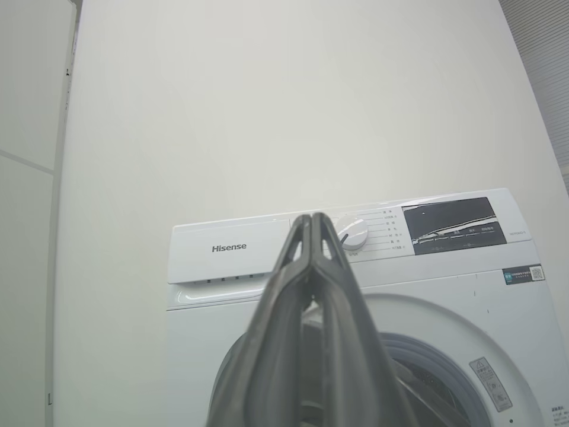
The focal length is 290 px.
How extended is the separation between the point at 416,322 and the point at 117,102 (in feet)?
4.501

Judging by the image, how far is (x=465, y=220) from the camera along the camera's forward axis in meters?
0.458

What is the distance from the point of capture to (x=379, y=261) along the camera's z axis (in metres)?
0.451

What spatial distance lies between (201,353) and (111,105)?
3.947 feet

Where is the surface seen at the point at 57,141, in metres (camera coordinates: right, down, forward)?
(-0.908, -0.290, 1.234)

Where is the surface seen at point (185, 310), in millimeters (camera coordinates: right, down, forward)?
(-148, 145, 457)

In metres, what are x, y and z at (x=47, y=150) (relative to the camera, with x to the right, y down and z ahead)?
(-0.905, -0.240, 1.177)

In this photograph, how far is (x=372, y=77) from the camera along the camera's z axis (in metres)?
1.183

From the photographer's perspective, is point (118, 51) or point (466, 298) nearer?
point (466, 298)

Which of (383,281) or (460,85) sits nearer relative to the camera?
(383,281)

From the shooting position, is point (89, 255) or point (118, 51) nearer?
point (89, 255)

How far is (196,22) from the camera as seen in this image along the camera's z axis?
4.314 feet

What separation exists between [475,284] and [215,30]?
55.44 inches

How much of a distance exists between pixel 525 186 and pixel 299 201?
35.13 inches

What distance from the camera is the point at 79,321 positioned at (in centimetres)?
107.4

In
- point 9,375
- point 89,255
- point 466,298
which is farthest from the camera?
point 89,255

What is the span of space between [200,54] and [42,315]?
115.1cm

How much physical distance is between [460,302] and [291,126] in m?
0.924

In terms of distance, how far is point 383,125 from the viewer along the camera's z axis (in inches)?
44.68

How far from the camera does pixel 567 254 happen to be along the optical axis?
3.165 feet

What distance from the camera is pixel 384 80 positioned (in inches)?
46.31

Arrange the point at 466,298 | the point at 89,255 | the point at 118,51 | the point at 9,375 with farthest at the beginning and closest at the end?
the point at 118,51
the point at 89,255
the point at 9,375
the point at 466,298

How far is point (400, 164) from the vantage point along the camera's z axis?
1095 mm
